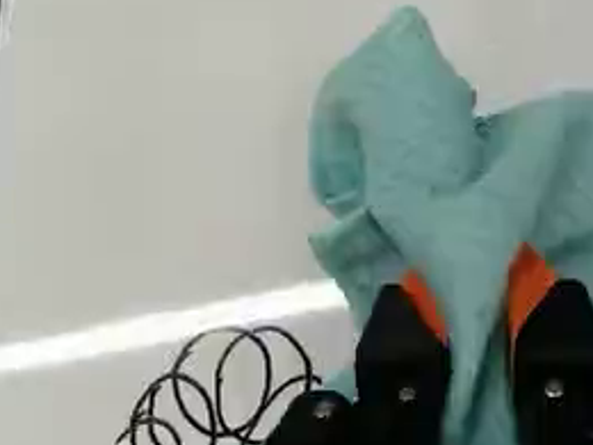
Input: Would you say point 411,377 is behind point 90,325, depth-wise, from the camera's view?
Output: No
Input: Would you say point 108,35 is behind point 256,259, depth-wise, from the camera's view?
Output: Yes
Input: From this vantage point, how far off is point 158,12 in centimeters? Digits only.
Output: 36
